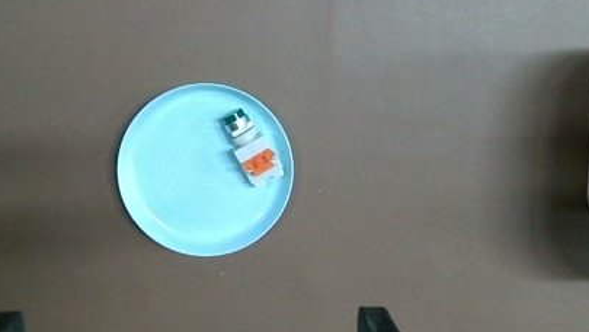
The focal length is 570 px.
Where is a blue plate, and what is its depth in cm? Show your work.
Location: (185, 188)
Edge pixels: (117, 169), (293, 169)
Size in pixels = 293 − 117 = 176 px
Real size ≈ 18.5 cm
Distance = focal length × real size ÷ size in pixels = 570 × 18.5 ÷ 176 = 59.9 cm
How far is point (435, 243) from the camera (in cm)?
61.9
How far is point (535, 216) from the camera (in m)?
0.617
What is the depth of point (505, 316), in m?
0.629
